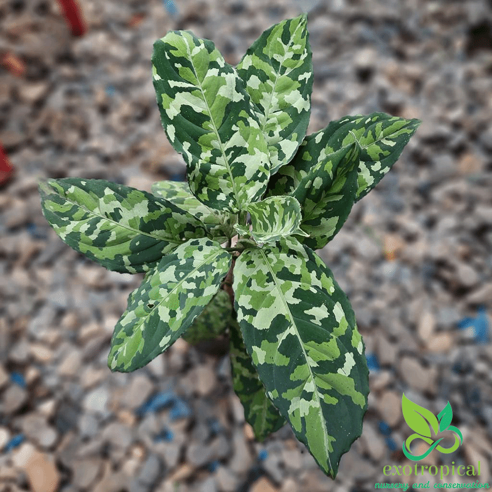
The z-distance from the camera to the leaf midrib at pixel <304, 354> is 0.414 m.
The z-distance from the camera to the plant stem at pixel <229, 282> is 0.509 m.
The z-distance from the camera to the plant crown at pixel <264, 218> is 0.427 m.
